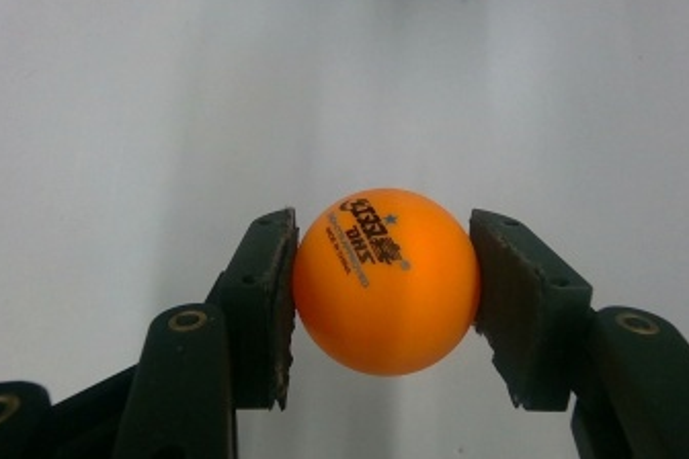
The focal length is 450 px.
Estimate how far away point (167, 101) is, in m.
0.215
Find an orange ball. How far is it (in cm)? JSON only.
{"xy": [384, 265], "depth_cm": 7.5}
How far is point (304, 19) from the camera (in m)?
0.214
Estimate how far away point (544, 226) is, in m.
0.173
